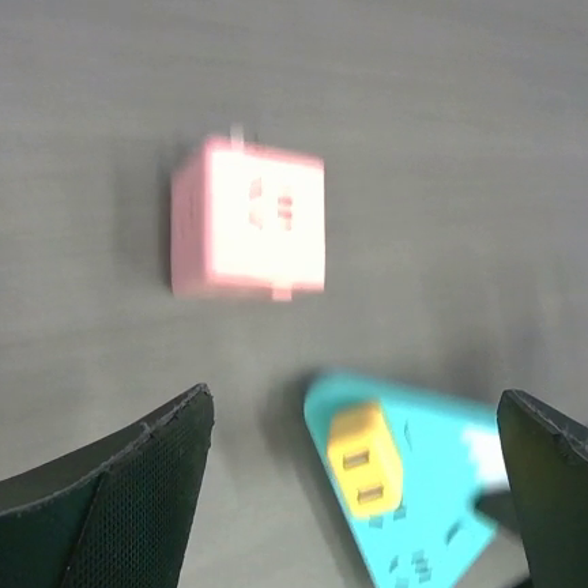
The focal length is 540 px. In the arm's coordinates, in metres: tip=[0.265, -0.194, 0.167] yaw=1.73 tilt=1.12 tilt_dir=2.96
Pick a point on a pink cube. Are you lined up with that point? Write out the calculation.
Pink cube: pixel (248, 200)
Spot straight below the gripper: (193, 398)
Error right in the picture: about 0.002 m
Error up in the picture: about 0.086 m
Picture right, in the arm's axes = (cos(yaw), sin(yaw)) = (cos(1.73), sin(1.73)) = (-0.159, 0.987)
Picture up, in the arm's axes = (-sin(yaw), cos(yaw)) = (-0.987, -0.159)
Move = error right * picture right + error up * picture up = 0.002 * (-0.159, 0.987) + 0.086 * (-0.987, -0.159) = (-0.085, -0.012) m
New position = tip + move = (0.265, -0.194) + (-0.085, -0.012) = (0.180, -0.206) m
Distance to move = sqrt((-0.085)^2 + (-0.012)^2) = 0.086 m
Lined up (within 0.02 m)? 0.086 >= 0.02, so no
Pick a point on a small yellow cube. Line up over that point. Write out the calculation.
Small yellow cube: pixel (365, 462)
Spot straight below the gripper: (193, 398)
Error right in the picture: about 0.056 m
Error up in the picture: about -0.029 m
Picture right, in the arm's axes = (cos(yaw), sin(yaw)) = (cos(1.73), sin(1.73)) = (-0.159, 0.987)
Picture up, in the arm's axes = (-sin(yaw), cos(yaw)) = (-0.987, -0.159)
Move = error right * picture right + error up * picture up = 0.056 * (-0.159, 0.987) + (-0.029) * (-0.987, -0.159) = (0.020, 0.060) m
New position = tip + move = (0.265, -0.194) + (0.020, 0.060) = (0.285, -0.134) m
Distance to move = sqrt(0.020^2 + 0.060^2) = 0.063 m
Lined up before the move (within 0.02 m)? 0.063 >= 0.02, so no
